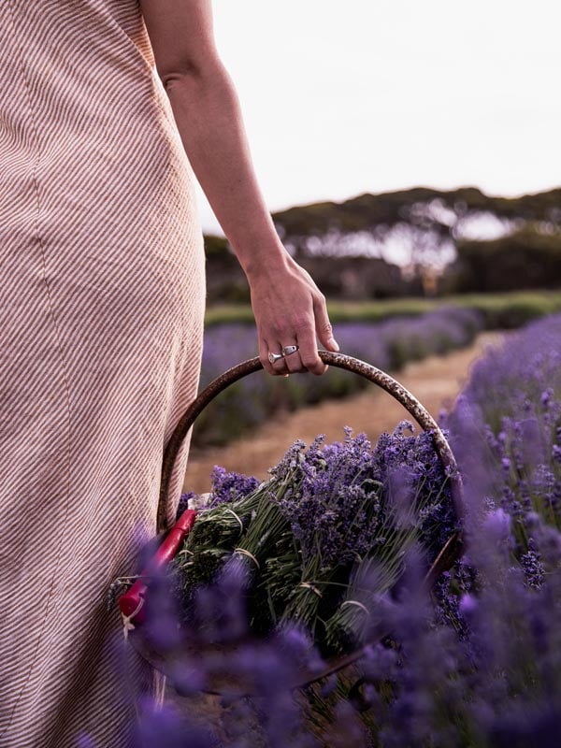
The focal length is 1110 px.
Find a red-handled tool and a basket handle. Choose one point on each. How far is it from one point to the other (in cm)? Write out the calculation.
Red-handled tool: at (156, 563), depth ≈ 118.4 cm
Basket handle: at (333, 362), depth ≈ 119.8 cm
Gap across the image ≈ 28.6 cm
Depth gap = 119.8 - 118.4 = 1.4 cm
Distance = sqrt(gap across the image^2 + depth gap^2) = sqrt(28.6^2 + 1.4^2) = 28.6 cm
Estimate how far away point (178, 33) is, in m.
1.17
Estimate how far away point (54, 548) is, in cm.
118.8
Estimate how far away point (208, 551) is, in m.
1.17
